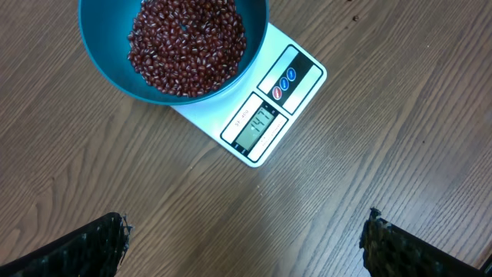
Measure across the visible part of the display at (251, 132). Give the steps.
True size ≈ 5.2 cm
Opposite edges: (242, 146), (267, 112)
Size in the image = sqrt((267 - 242)^2 + (146 - 112)^2) = 42 px
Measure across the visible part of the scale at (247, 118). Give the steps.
True size ≈ 15.1 cm
Opposite edges: (214, 139), (291, 39)
Size in the image = sqrt((291 - 214)^2 + (139 - 39)^2) = 126 px
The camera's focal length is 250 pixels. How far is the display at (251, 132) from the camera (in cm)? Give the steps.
Distance from the camera = focal length * true size / size in the image = 250 * 5.2 / 42 = 31.0 cm
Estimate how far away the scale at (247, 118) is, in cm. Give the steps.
Distance from the camera = focal length * true size / size in the image = 250 * 15.1 / 126 = 30.0 cm
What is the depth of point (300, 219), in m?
0.314
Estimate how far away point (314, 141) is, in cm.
31.8
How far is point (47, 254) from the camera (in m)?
0.062
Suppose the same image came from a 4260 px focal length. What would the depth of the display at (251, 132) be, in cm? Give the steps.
Distance from the camera = focal length * true size / size in the image = 4260 * 5.2 / 42 = 527.4 cm
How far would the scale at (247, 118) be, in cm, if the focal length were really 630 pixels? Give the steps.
Distance from the camera = focal length * true size / size in the image = 630 * 15.1 / 126 = 75.5 cm
